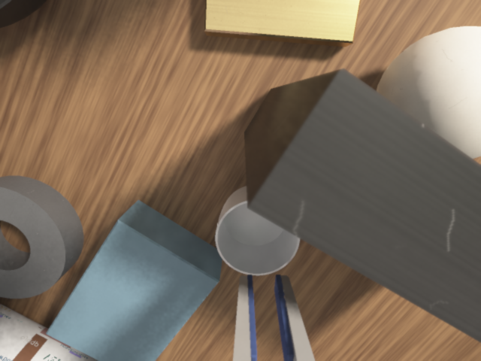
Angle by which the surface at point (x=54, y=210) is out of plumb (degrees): 0
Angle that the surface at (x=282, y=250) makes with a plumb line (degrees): 2
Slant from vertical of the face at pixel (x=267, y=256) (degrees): 3
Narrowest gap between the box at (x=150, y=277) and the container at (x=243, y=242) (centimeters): 1
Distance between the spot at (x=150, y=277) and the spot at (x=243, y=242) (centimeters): 6
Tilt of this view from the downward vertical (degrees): 17
